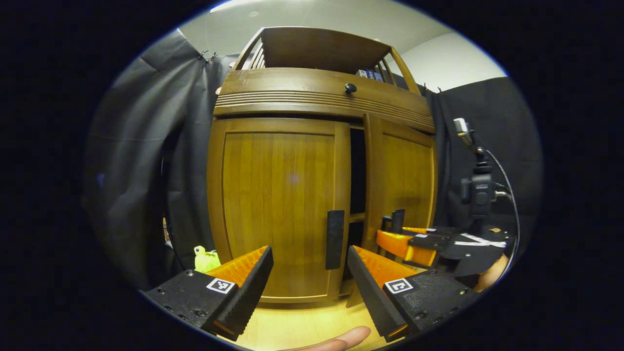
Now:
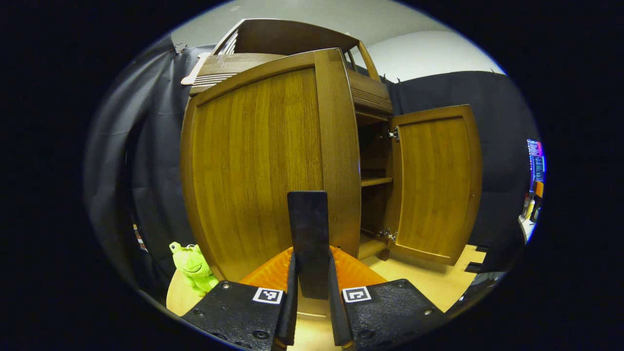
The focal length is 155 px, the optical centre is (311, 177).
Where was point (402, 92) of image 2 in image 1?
[444, 103]
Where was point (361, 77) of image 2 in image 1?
[398, 90]
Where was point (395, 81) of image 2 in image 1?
[436, 90]
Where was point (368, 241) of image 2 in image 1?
hidden
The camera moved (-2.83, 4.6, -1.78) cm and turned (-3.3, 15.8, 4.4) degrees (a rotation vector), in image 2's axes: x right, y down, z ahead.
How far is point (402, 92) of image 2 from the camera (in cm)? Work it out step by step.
Same point in image 1: (444, 103)
Lens distortion: too large to triangulate
Depth ≈ 101.3 cm
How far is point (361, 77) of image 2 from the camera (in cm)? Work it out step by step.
Same point in image 1: (398, 90)
Lens distortion: too large to triangulate
Depth ≈ 36.3 cm
